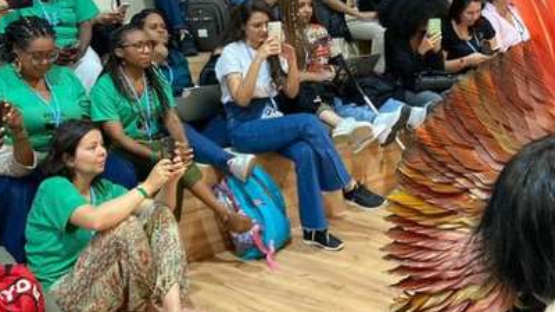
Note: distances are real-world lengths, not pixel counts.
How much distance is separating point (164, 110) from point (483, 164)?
2.88m

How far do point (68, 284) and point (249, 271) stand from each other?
90 centimetres

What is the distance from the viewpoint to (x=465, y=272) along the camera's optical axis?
33.8 inches

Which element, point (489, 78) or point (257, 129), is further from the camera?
point (257, 129)

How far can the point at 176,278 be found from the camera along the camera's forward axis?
3044 millimetres

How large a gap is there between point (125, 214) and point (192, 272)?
2.59 feet

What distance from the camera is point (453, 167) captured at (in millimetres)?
911

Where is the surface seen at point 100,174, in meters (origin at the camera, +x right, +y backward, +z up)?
(-0.63, -3.23, -0.06)

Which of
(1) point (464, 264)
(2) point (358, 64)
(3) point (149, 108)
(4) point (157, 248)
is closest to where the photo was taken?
(1) point (464, 264)

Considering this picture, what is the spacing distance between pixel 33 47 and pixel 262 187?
113 centimetres

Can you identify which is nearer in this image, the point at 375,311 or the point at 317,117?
the point at 375,311

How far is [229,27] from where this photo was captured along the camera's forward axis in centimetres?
415

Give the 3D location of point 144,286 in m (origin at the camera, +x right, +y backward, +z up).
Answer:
(-0.44, -3.01, -0.43)

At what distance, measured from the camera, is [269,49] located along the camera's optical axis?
3916 mm

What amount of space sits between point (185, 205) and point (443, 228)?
291 cm

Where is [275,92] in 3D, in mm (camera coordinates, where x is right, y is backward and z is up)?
(-8, -4109, 295)

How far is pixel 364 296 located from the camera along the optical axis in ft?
10.7

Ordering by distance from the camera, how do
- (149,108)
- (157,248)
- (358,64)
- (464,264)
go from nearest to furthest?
1. (464,264)
2. (157,248)
3. (149,108)
4. (358,64)

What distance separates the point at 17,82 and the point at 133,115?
1.56 feet

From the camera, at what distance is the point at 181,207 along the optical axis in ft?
12.2

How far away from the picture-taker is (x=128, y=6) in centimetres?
509

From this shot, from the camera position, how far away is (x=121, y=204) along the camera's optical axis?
293cm

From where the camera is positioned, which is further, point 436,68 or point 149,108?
point 436,68
